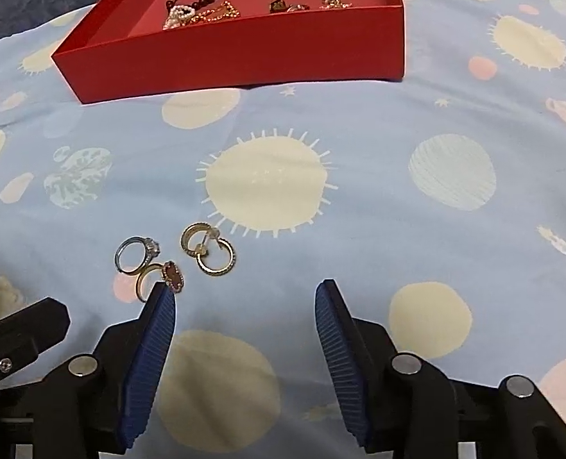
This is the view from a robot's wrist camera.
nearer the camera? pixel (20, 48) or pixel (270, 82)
pixel (270, 82)
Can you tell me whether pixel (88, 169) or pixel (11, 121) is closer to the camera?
pixel (88, 169)
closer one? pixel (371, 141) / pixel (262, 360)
pixel (262, 360)
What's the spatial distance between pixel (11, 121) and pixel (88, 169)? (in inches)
5.3
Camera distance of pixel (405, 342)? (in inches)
5.8
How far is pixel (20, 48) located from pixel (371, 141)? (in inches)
16.5
